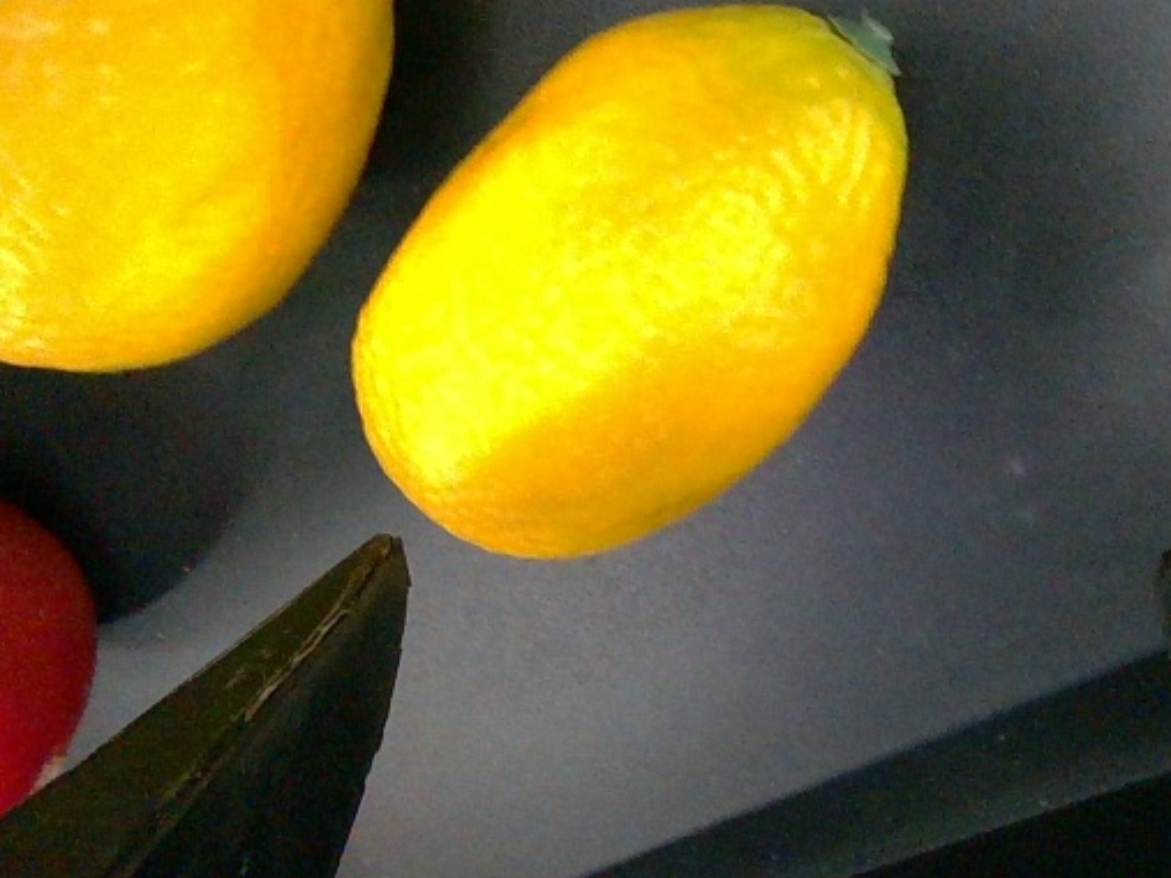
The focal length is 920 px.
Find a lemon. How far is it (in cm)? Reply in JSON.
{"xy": [631, 292], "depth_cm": 9.1}
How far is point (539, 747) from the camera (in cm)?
19.1
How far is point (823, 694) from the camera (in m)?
0.172
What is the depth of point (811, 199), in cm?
9.3
